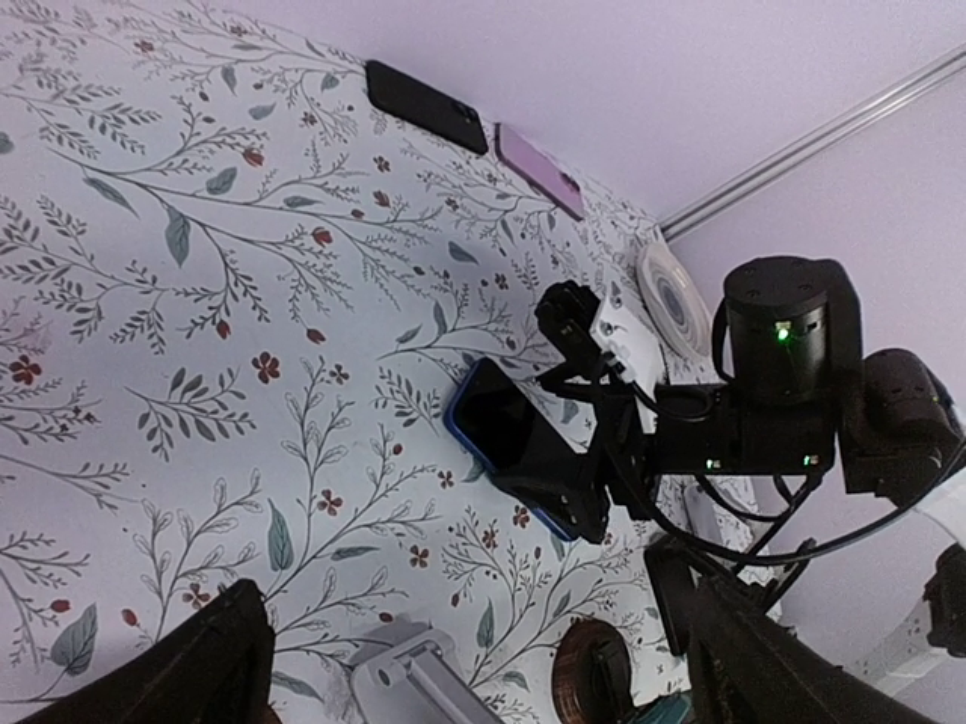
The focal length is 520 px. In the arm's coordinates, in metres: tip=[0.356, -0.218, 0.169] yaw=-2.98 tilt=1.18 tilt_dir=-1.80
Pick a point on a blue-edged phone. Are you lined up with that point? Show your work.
Blue-edged phone: pixel (491, 415)
Where the gripper would land if lowered straight down: (233, 614)
Error right in the picture: about 0.153 m
Error up in the picture: about 0.152 m
Picture right, in the arm's axes = (cos(yaw), sin(yaw)) = (cos(-2.98), sin(-2.98)) = (-0.987, -0.161)
Picture up, in the arm's axes = (-sin(yaw), cos(yaw)) = (0.161, -0.987)
Move = error right * picture right + error up * picture up = 0.153 * (-0.987, -0.161) + 0.152 * (0.161, -0.987) = (-0.127, -0.175) m
Target = tip + move = (0.356, -0.218) + (-0.127, -0.175) = (0.229, -0.393) m
Length of the move = sqrt((-0.127)^2 + (-0.175)^2) = 0.216 m
Lined up (within 0.02 m)? 0.216 >= 0.02, so no
